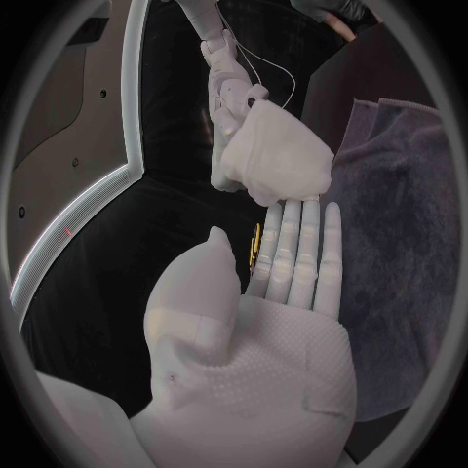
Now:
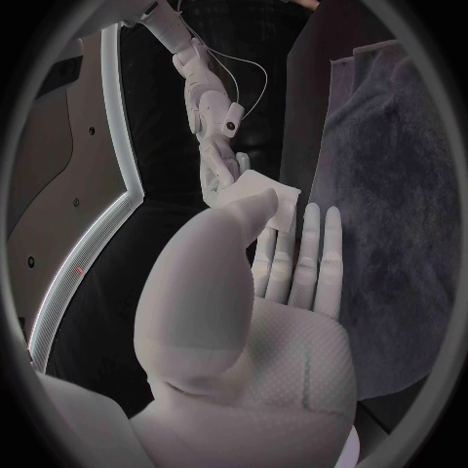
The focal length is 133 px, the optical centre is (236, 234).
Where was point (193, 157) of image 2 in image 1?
[199, 147]
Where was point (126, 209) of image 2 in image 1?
[123, 181]
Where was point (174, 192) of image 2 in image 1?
[174, 176]
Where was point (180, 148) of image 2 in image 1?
[188, 135]
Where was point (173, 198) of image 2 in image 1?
[172, 182]
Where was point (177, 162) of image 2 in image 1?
[183, 147]
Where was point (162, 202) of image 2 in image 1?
[160, 183]
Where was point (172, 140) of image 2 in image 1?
[181, 125]
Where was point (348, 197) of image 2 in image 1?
[345, 234]
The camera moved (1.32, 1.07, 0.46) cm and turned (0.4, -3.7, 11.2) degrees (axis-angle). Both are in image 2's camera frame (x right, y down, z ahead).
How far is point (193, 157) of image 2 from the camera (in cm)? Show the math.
Match in image 1: (199, 147)
Lens distortion: too large to triangulate
Estimated depth ≈ 115.0 cm
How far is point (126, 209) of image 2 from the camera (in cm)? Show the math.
Match in image 1: (123, 181)
Lens distortion: too large to triangulate
Estimated depth ≈ 124.0 cm
